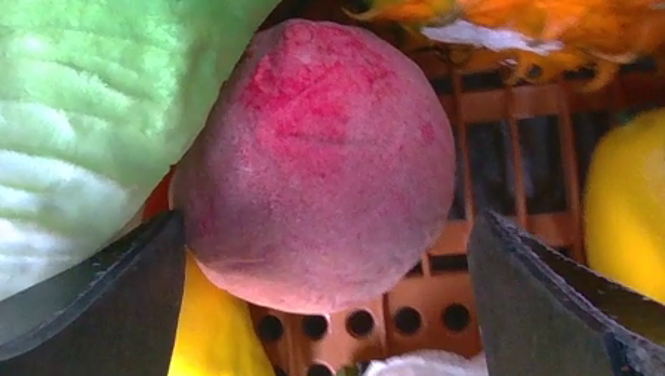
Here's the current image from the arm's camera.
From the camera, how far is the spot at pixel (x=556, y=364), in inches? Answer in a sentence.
From the viewpoint of this photo, the spot at pixel (x=556, y=364) is 3.7 in away.

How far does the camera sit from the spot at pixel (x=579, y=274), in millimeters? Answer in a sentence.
Seen from the camera, the spot at pixel (x=579, y=274) lies at a depth of 103 mm.

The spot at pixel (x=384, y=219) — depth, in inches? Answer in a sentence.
The distance between the lens and the spot at pixel (x=384, y=219) is 5.6 in.

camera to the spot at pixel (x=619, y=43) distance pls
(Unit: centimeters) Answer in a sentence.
The spot at pixel (x=619, y=43) is at a depth of 13.5 cm.

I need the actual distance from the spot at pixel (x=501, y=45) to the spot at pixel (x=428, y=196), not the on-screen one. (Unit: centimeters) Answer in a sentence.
The direct distance between the spot at pixel (x=501, y=45) and the spot at pixel (x=428, y=196) works out to 3.8 cm.

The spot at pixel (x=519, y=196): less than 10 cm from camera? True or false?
false

